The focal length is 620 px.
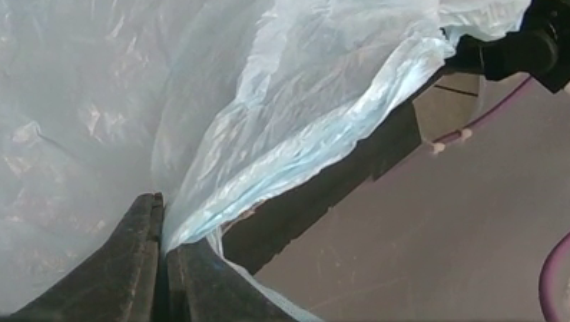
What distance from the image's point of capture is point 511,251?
28.39 inches

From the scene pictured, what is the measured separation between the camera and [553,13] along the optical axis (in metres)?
0.440

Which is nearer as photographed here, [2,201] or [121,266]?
[121,266]

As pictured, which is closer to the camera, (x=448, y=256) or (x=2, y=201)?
(x=2, y=201)

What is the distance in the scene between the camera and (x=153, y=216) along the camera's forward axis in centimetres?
12.3

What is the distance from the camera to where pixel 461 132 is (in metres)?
0.613

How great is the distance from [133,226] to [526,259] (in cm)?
70.0

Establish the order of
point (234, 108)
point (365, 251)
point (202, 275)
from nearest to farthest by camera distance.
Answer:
1. point (202, 275)
2. point (234, 108)
3. point (365, 251)

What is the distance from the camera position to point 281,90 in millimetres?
133

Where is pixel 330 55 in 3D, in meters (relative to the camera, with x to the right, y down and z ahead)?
(0.010, -0.024, 0.142)

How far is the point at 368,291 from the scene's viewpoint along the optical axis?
1.910 ft

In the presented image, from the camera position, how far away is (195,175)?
11.9cm

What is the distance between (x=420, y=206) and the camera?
0.604 meters

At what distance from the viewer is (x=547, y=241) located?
2.517 ft

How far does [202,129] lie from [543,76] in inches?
15.23

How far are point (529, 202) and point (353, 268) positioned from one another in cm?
26.1

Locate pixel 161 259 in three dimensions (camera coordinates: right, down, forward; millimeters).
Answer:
(-23, 18, 111)

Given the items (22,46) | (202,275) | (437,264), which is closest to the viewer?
(202,275)

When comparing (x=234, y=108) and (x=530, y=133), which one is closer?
(x=234, y=108)

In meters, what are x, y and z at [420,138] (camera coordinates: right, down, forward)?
(0.117, -0.021, 0.579)

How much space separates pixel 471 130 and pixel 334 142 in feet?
1.682

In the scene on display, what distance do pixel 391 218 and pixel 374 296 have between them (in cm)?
7.4

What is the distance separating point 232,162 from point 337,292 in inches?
17.80
